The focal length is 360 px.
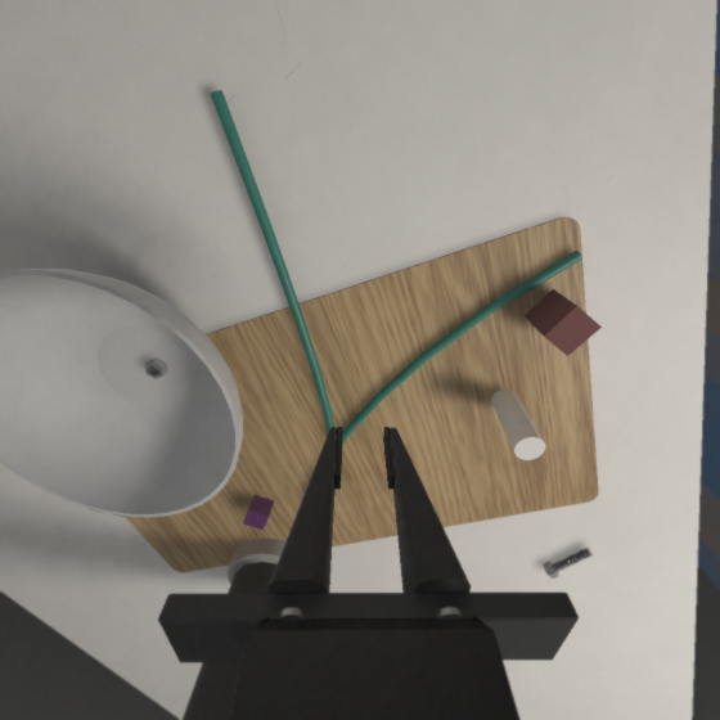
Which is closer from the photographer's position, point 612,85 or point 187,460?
point 612,85

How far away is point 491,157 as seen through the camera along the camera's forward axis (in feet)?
0.67

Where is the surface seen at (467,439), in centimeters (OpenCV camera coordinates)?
(8.8, 6.5, 29.5)

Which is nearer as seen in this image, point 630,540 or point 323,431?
point 323,431

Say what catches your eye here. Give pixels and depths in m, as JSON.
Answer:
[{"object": "nut", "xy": [153, 370], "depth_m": 0.273}, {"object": "bolt", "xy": [565, 562], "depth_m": 0.353}, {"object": "bowl", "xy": [107, 399], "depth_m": 0.289}, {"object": "cylinder", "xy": [517, 426], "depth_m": 0.234}, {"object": "block", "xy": [562, 322], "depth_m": 0.209}]

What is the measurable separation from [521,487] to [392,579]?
18.3 centimetres

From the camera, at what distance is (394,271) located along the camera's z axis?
0.777 feet

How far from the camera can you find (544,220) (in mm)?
217

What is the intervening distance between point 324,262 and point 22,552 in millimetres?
490

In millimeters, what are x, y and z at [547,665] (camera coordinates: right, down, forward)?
(240, 391, 461)

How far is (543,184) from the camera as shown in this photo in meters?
0.21

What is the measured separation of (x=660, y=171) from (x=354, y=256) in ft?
0.59

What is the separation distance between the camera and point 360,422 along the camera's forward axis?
11.23 inches

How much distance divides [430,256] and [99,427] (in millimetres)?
288

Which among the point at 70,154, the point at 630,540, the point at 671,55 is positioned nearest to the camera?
the point at 671,55

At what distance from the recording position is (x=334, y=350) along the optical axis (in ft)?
0.86

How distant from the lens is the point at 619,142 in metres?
0.20

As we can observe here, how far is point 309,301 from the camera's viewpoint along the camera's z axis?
24.7cm
